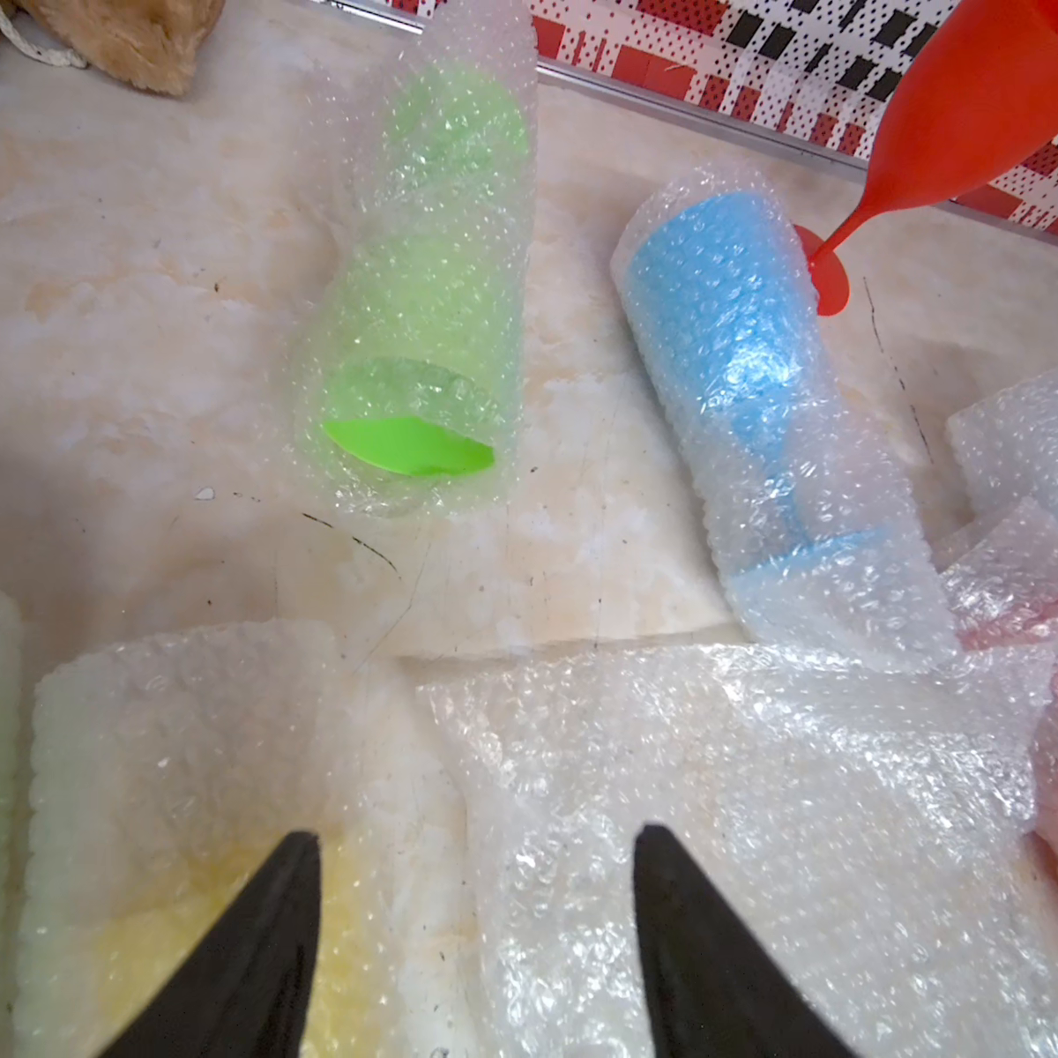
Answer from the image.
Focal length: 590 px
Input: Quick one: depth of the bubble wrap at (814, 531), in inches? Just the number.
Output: 10.4
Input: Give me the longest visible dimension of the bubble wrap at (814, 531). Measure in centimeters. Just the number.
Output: 23.3
